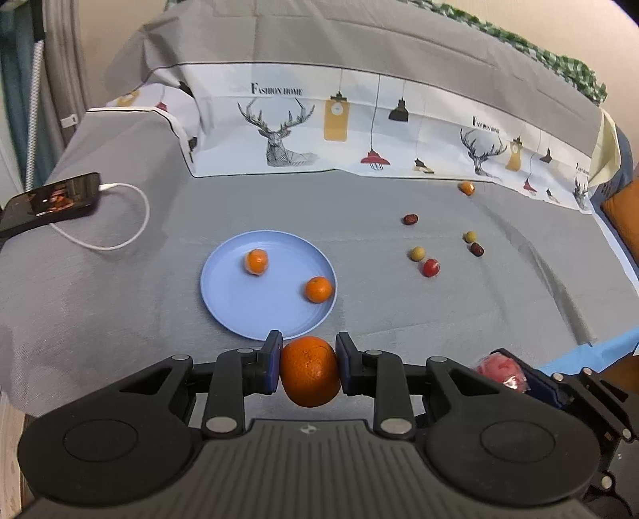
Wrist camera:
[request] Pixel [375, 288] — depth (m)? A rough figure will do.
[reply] Pixel [375, 288] is at a depth of 0.47 metres.
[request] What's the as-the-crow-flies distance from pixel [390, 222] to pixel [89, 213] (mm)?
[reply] Straight-line distance, pixel [390, 222] to pixel [89, 213]: 521 millimetres.
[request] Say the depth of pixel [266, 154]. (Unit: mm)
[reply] Pixel [266, 154] appears at a camera distance of 660 millimetres.
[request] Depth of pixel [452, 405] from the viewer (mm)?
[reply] The depth of pixel [452, 405] is 64 millimetres.
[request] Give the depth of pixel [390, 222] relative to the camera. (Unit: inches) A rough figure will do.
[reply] The depth of pixel [390, 222] is 23 inches.
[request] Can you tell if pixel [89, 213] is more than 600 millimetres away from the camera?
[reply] no
